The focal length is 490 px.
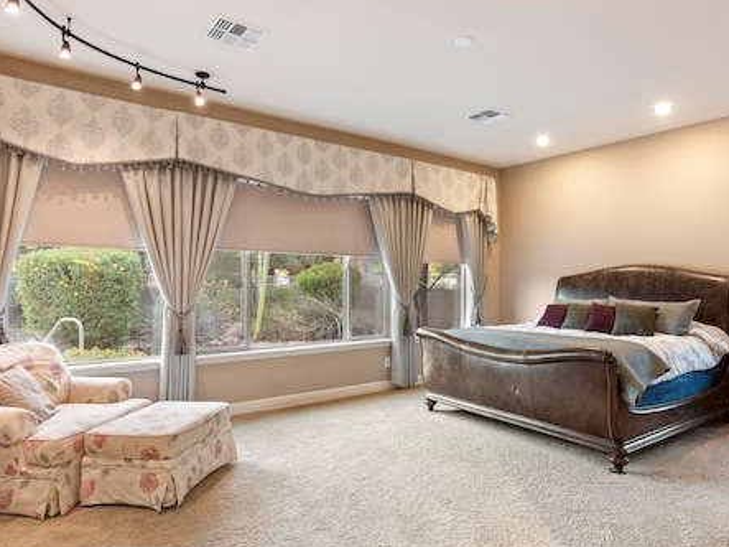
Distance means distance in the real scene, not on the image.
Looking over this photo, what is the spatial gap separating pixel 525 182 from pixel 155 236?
456 centimetres

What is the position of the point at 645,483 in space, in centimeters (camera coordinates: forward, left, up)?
(293, -177, -132)

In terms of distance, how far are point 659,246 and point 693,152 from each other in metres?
0.98

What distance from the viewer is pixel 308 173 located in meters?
4.89

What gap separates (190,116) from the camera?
4.23m

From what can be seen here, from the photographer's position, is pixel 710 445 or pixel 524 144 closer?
pixel 710 445

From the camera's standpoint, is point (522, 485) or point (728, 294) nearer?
point (522, 485)

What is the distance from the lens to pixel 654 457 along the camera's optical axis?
3383mm

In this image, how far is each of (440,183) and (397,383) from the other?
2.43 metres

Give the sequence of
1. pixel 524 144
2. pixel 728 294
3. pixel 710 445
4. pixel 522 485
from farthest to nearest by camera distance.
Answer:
pixel 524 144 > pixel 728 294 > pixel 710 445 > pixel 522 485

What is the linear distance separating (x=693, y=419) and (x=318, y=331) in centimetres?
354

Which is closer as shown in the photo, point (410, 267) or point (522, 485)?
point (522, 485)

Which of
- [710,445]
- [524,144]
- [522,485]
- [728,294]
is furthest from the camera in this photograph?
[524,144]

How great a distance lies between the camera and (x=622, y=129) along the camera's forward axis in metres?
4.93

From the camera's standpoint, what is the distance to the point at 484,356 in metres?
4.06

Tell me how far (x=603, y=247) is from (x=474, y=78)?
9.17 ft

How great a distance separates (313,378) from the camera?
5100 mm

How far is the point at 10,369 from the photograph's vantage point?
2.99 metres

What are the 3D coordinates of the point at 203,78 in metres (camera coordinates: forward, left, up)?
(3.95, 1.26, 1.53)

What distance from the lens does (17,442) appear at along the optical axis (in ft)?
8.62

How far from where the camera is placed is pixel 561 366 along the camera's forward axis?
11.2 feet

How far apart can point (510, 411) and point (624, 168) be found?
10.4 feet

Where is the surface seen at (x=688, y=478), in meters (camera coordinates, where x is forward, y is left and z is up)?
(2.98, -2.09, -1.32)
